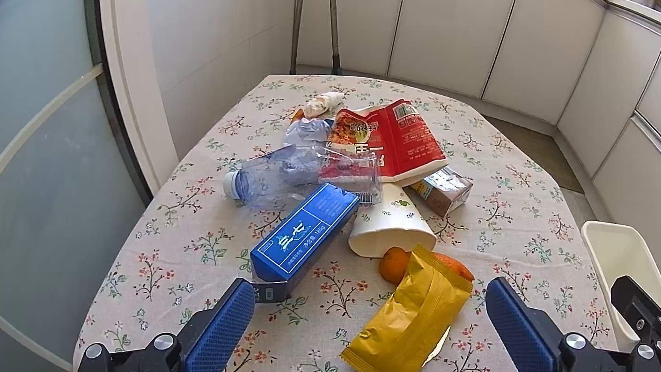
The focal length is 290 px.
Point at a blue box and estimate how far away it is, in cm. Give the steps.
Position in the image: (306, 238)
Opposite edges: (278, 225), (318, 256)
Apparent span = sqrt((318 - 278)^2 + (256 - 225)^2) = 51 px
Real span: about 4.3 cm
Depth = focal length * real span / apparent span = 290 * 4.3 / 51 = 24.5 cm
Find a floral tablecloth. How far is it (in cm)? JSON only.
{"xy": [194, 252], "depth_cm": 26.1}
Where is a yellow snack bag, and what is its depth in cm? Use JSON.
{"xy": [409, 327], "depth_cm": 21.8}
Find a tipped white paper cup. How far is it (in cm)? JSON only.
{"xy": [395, 224], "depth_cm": 27.7}
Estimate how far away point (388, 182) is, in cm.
32.8
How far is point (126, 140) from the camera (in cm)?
24.4
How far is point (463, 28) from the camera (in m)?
0.890
